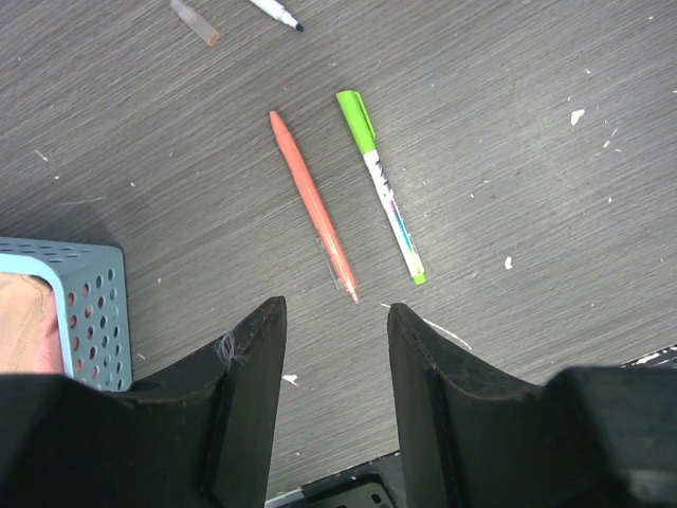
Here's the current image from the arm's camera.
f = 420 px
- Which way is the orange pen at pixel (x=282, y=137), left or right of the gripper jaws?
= left
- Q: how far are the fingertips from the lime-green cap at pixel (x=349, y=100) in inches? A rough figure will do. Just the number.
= 6
